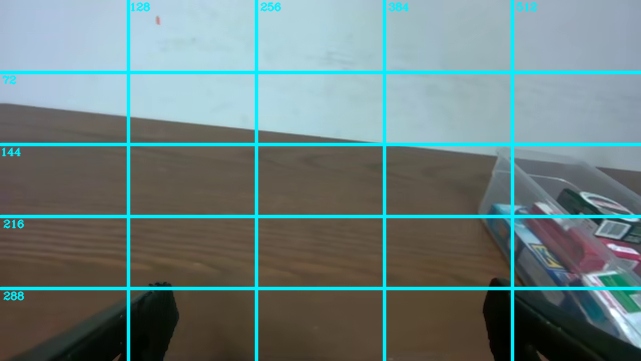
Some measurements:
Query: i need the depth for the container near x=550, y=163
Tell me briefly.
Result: I'd say 42.2 cm.
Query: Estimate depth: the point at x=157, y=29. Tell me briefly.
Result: 51.1 cm.
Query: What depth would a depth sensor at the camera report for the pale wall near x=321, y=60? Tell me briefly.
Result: Roughly 54.9 cm.
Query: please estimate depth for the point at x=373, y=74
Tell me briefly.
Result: I'd say 56.5 cm.
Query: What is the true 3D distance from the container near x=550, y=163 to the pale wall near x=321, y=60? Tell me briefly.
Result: Around 37.3 cm, point to point.
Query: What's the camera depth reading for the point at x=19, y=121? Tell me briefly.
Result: Approximately 51.1 cm.
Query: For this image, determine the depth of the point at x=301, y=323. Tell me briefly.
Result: Approximately 27.7 cm.
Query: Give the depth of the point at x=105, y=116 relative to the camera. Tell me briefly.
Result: Looks like 56.8 cm.
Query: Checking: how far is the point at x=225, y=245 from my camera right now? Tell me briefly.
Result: Somewhere near 34.4 cm.
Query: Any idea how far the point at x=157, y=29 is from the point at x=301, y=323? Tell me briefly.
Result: 49.5 cm
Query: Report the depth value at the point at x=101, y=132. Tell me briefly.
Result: It's 51.6 cm away.
